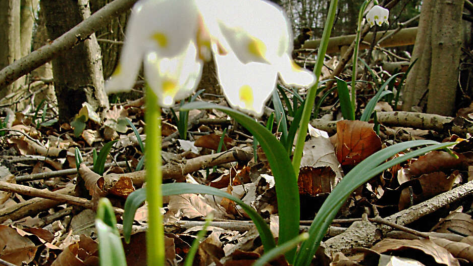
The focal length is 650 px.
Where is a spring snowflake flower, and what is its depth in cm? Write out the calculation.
Location: (204, 36)
Edge pixels: (125, 37), (313, 75)
Size in the image = sqrt((313 - 125)^2 + (75 - 37)^2) = 192 px
True size ≈ 4.6 cm
Depth = focal length * true size / size in the image = 650 * 4.6 / 192 = 15.6 cm
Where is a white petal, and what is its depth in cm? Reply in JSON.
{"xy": [155, 32], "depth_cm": 14.9}
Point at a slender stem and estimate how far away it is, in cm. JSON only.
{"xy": [153, 249], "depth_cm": 16.6}
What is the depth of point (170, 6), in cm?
14.9
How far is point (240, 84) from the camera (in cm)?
17.5
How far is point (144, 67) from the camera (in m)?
0.155
